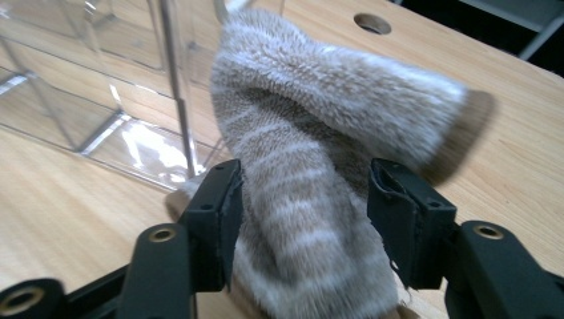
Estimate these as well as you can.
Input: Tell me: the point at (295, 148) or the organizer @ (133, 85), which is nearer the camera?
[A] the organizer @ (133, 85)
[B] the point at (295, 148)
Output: B
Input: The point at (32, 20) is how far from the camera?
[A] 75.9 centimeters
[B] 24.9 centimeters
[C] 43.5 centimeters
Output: B
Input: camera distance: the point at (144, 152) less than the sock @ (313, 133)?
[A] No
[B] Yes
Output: A
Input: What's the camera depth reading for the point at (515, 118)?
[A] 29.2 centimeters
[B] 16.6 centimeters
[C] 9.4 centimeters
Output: A
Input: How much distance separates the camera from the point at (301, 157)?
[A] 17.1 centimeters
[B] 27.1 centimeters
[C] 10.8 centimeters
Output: C
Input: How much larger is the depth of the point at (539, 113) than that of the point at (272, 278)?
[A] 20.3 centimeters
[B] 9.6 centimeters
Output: A
